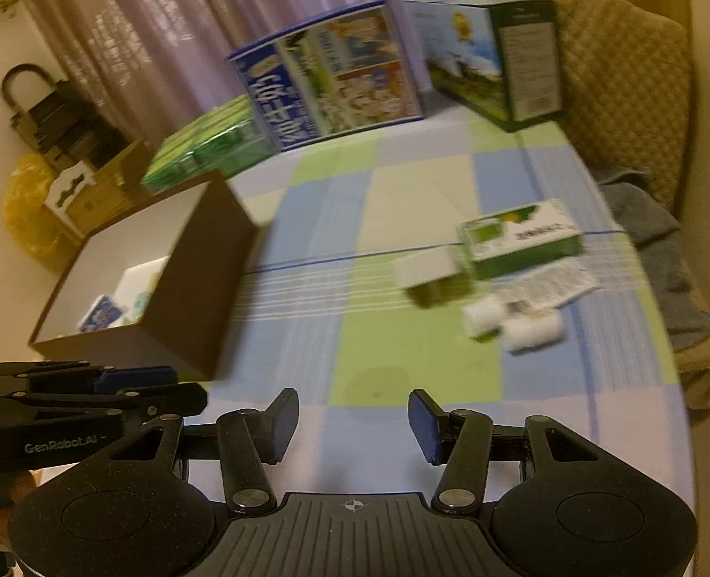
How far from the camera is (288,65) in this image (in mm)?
487

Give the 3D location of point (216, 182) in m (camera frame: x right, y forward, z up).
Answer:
(-0.176, 0.410, 0.138)

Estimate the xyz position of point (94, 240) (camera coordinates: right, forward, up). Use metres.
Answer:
(-0.485, 0.521, 0.099)

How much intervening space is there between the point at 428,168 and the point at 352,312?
242 millimetres

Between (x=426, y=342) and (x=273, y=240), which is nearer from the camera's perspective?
(x=426, y=342)

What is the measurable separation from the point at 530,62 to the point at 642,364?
0.410m

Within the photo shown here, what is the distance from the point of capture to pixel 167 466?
5.9cm

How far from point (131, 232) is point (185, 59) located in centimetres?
132.2

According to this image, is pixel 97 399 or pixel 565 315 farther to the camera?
pixel 565 315

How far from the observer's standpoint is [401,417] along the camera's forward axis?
0.269 metres

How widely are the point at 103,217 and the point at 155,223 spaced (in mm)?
961

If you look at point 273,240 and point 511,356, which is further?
point 273,240

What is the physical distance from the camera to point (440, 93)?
1.988 ft

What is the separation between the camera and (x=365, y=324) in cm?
34.0

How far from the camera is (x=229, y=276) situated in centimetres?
41.9

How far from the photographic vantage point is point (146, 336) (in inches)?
11.21

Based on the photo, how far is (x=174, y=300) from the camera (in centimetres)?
31.8

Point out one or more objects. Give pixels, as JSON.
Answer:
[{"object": "quilted chair", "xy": [627, 95]}]
